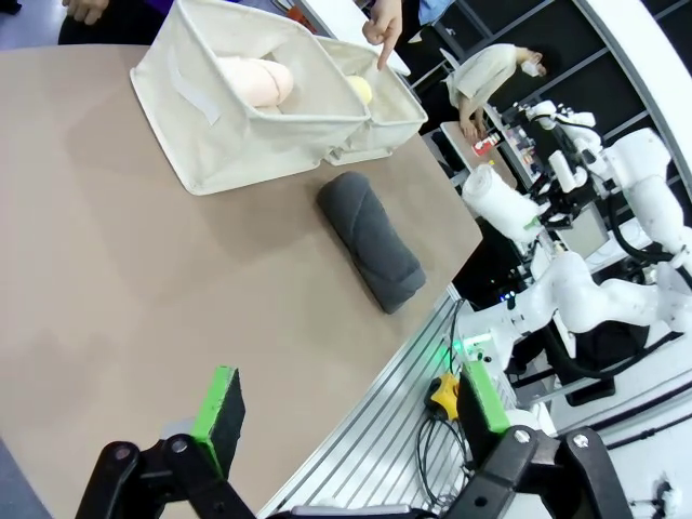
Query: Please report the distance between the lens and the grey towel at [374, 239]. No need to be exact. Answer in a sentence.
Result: The depth of the grey towel at [374, 239] is 56cm.
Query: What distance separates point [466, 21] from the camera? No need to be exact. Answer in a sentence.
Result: The z-distance from the camera to point [466, 21] is 408cm.
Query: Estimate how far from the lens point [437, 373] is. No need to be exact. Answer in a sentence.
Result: Seen from the camera, point [437, 373] lies at a depth of 91cm.
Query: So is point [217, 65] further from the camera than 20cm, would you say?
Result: yes
